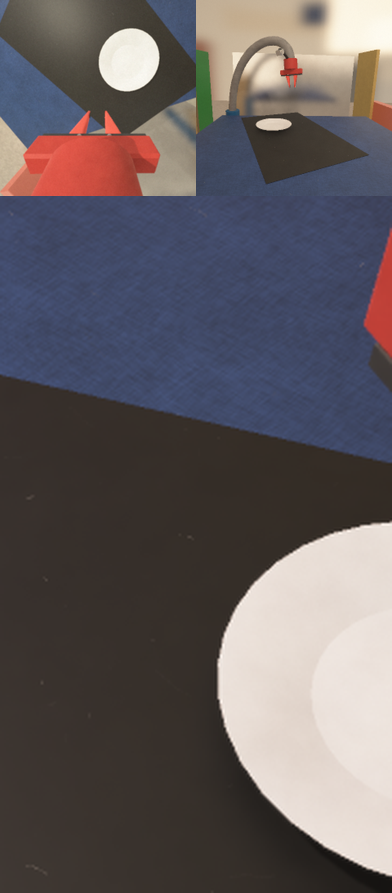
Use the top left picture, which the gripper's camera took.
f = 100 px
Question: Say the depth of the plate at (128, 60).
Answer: 0.333 metres

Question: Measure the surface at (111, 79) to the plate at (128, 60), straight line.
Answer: 0.083 metres

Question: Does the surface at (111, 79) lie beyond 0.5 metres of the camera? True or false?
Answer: false

